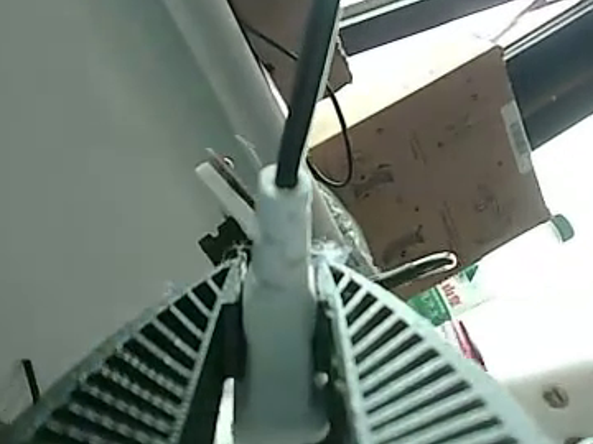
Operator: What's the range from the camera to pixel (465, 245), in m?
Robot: It's roughly 0.631 m from the lens.
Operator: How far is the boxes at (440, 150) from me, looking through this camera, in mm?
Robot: Looks like 582 mm.
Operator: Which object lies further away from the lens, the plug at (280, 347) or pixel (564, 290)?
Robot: Pixel (564, 290) is further away.
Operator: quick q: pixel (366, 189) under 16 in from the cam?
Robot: no
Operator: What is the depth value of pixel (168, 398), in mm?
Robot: Pixel (168, 398) sits about 96 mm away.
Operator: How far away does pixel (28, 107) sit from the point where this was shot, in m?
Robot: Its depth is about 0.418 m.
